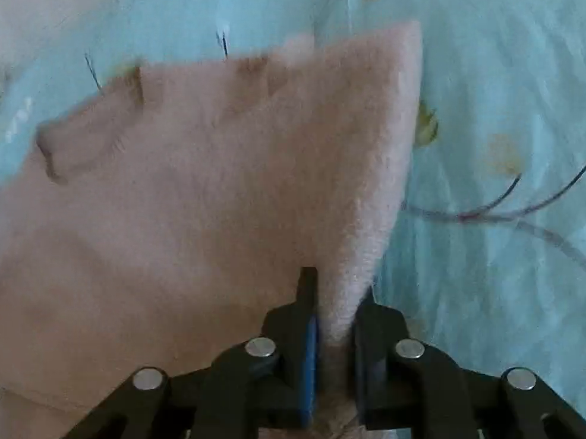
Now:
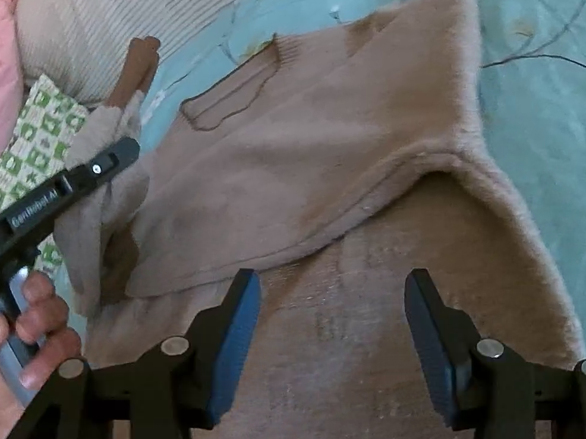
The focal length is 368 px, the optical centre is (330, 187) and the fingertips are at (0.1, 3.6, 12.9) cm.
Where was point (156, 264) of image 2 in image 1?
[6, 352]
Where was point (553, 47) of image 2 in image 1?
[550, 215]
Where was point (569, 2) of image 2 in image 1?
[585, 123]
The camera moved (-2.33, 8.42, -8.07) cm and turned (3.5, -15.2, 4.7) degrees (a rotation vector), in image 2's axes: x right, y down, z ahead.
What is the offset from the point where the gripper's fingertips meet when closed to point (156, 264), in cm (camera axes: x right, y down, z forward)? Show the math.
Same point in image 1: (6, 352)
Lens distortion: too large to triangulate
Depth by eye ≈ 29.2 cm
Right of the camera ≈ -15.4 cm
Down from the camera ≈ 6.8 cm
Offset = (right, down, depth) - fingertips = (-15.4, 6.8, 29.2) - (0.1, 3.6, 12.9) = (-15.5, 3.2, 16.3) cm
Would closing now pinch that exact spot? no
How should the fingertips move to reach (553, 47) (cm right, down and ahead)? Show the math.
Same point in image 1: (550, 215)
Lens distortion: too large to triangulate
Depth by eye ≈ 16.3 cm
Right of the camera ≈ 12.2 cm
Down from the camera ≈ -7.6 cm
Offset = (right, down, depth) - fingertips = (12.2, -7.6, 16.3) - (0.1, 3.6, 12.9) = (12.1, -11.2, 3.4) cm
Would closing now pinch that exact spot? no
